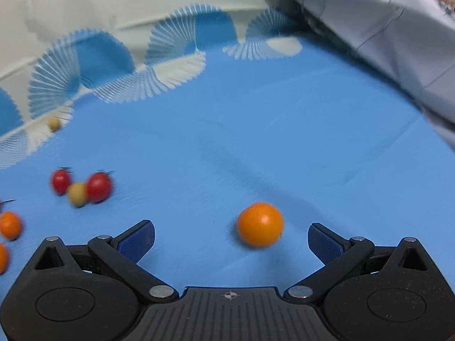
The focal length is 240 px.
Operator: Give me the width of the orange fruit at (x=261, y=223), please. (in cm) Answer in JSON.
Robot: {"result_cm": 3.8}
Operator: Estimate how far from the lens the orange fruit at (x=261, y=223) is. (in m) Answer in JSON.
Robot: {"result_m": 0.180}
